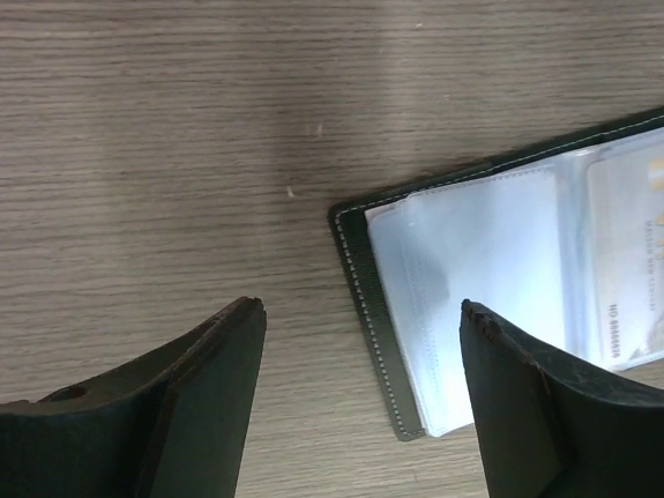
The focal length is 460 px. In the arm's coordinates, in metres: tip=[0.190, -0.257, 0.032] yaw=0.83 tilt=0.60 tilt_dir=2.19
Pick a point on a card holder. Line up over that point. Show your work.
Card holder: pixel (501, 233)
Where the gripper would land: (354, 296)
Gap right in the image ≈ 0.051 m
Gap up in the image ≈ 0.022 m
Image right, in the arm's axes = (cos(yaw), sin(yaw)) = (cos(0.83), sin(0.83)) = (0.675, 0.738)
Image up, in the arm's axes = (-sin(yaw), cos(yaw)) = (-0.738, 0.675)
Move = gap right × image right + gap up × image up = 0.051 × (0.675, 0.738) + 0.022 × (-0.738, 0.675) = (0.018, 0.052) m
Target = tip + move = (0.190, -0.257) + (0.018, 0.052) = (0.208, -0.205) m
Length of the move = √(0.018² + 0.052²) = 0.055 m
Already lined up (within 0.02 m)? 0.055 ≥ 0.02, so no
